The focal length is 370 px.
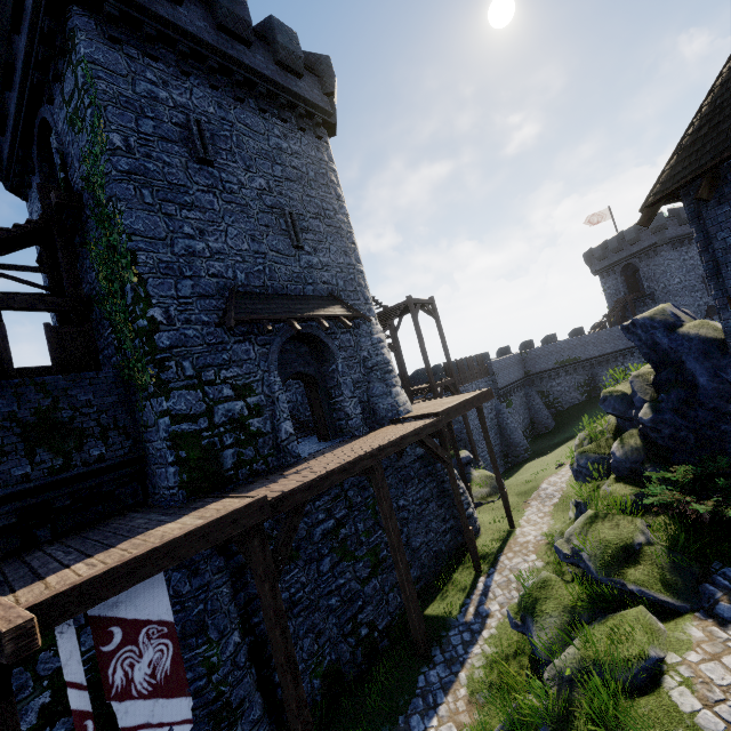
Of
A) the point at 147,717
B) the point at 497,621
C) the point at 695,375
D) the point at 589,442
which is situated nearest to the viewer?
the point at 147,717

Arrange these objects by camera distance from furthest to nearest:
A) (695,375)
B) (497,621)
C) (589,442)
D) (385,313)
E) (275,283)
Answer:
(385,313) → (589,442) → (275,283) → (497,621) → (695,375)

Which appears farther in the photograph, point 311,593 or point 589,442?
point 589,442

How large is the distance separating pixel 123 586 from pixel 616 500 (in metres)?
10.9

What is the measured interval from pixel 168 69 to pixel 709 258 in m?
16.5

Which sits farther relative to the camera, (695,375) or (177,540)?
(695,375)

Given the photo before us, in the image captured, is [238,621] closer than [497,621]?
Yes

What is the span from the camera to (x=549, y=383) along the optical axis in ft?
130

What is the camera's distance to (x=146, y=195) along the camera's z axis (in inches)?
401

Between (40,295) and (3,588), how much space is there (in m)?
9.65

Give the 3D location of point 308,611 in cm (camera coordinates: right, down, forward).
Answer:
(-152, 660, 980)

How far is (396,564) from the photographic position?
10.2m

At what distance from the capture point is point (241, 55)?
44.4 ft

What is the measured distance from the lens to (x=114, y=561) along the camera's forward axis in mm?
5711

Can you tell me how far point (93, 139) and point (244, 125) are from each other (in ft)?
17.6

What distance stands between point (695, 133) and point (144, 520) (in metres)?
15.9

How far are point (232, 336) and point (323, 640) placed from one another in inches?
348

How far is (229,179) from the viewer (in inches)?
488

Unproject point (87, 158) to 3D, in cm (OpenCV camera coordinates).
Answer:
(-766, -571, 1007)

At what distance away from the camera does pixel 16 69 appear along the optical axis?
12.4m

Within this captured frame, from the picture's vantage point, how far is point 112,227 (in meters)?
9.76

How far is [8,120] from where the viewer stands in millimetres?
14055

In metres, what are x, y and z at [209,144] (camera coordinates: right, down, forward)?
(-5.09, -7.21, 11.92)
